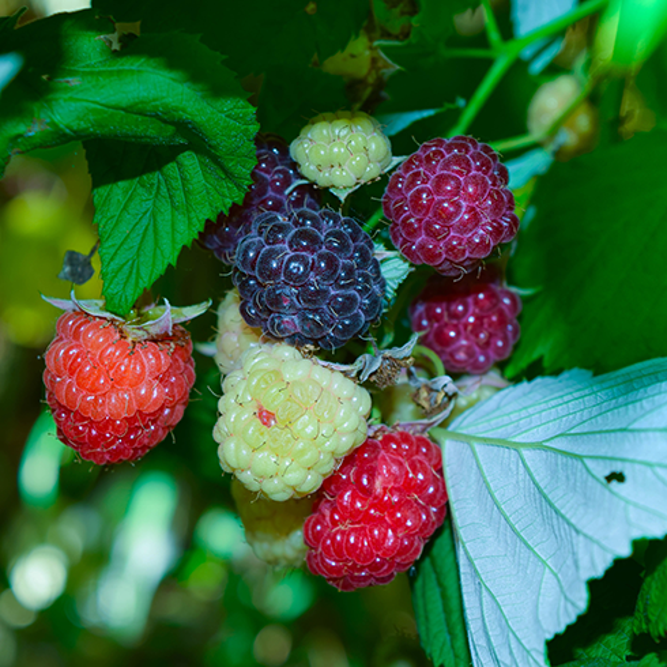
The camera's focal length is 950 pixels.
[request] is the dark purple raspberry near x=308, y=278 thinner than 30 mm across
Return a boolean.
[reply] true
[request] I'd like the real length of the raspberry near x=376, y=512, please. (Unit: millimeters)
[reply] close to 17 mm
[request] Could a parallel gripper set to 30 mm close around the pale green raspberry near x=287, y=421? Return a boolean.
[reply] true
